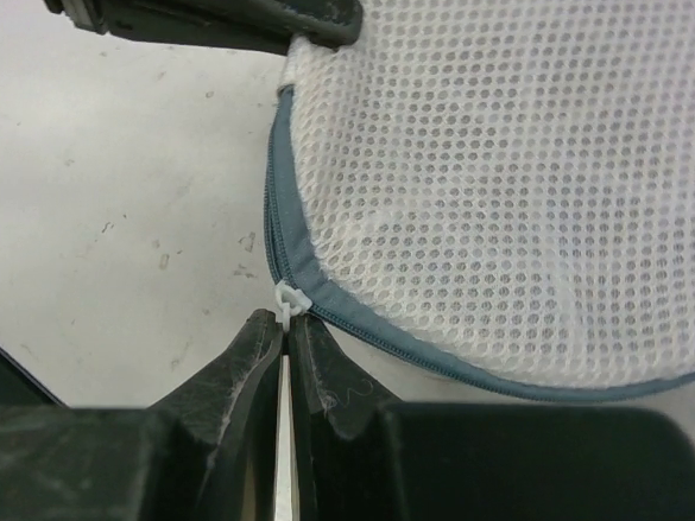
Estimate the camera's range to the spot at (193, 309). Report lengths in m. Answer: 0.315 metres
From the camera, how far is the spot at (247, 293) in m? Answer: 0.313 metres
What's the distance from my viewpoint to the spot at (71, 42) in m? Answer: 0.468 metres
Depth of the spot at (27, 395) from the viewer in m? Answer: 0.308 metres
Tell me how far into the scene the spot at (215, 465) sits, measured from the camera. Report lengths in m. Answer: 0.049 metres
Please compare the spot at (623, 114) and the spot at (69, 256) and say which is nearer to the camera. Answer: The spot at (623, 114)
